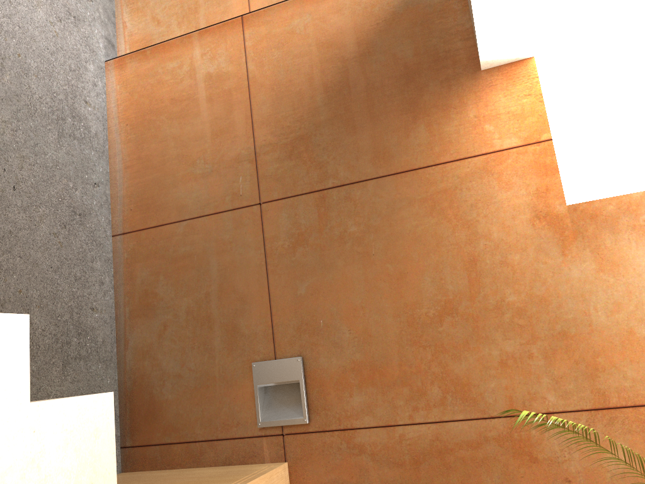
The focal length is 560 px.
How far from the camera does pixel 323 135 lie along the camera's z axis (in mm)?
2402

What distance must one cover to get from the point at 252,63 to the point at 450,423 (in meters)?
1.77

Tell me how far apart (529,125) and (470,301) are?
706 millimetres

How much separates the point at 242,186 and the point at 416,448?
4.29 feet

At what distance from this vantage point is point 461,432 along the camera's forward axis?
2026mm

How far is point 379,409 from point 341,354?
0.84 feet

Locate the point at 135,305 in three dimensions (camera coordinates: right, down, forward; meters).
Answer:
(-0.87, 0.30, 2.58)

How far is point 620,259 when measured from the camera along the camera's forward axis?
195cm

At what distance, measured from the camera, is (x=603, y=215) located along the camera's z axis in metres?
1.99

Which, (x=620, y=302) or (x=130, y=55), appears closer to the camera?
(x=620, y=302)

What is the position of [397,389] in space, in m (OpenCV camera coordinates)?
(0.28, 0.56, 2.13)

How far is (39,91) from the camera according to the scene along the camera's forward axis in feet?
7.91

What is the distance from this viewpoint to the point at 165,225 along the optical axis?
260 centimetres

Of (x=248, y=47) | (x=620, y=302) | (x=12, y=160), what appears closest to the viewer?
(x=620, y=302)

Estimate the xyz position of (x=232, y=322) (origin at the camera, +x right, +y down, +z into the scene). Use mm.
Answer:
(-386, 348, 2401)

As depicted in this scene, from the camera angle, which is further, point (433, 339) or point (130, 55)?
point (130, 55)

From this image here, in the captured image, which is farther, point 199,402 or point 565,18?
point 199,402

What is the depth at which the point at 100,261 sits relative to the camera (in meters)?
2.58

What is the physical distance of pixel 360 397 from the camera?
217 cm

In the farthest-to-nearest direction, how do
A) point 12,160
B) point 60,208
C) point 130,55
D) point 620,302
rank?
1. point 130,55
2. point 60,208
3. point 12,160
4. point 620,302

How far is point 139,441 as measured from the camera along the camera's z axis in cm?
246

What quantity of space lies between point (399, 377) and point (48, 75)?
6.54 ft

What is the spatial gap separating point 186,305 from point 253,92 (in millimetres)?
1014
